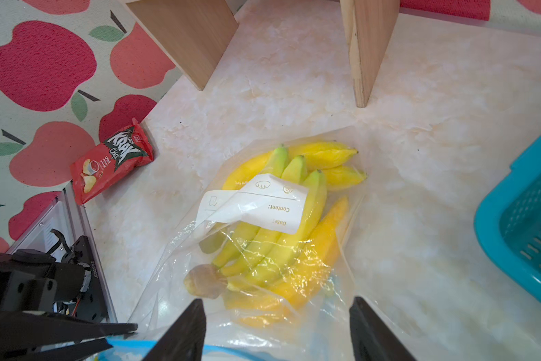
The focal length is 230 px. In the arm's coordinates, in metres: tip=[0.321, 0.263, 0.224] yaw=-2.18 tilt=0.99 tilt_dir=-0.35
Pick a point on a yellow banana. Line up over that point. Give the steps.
Yellow banana: pixel (267, 271)
Where the gripper would land: (342, 311)
Gap right in the picture ≈ -0.061 m
Gap up in the picture ≈ 0.033 m
Picture right, in the arm's axes = (cos(yaw), sin(yaw)) = (cos(-2.18), sin(-2.18)) = (-0.572, -0.820)
Picture up, in the arm's axes = (-sin(yaw), cos(yaw)) = (0.820, -0.572)
Move = gap right × picture right + gap up × picture up = -0.061 × (-0.572, -0.820) + 0.033 × (0.820, -0.572) = (0.062, 0.031) m
Goal = tip + move = (0.321, 0.263) + (0.062, 0.031) = (0.383, 0.294) m
Length of the move = √(0.062² + 0.031²) = 0.069 m
Lined up to begin with (within 0.02 m)? 0.069 ≥ 0.02, so no
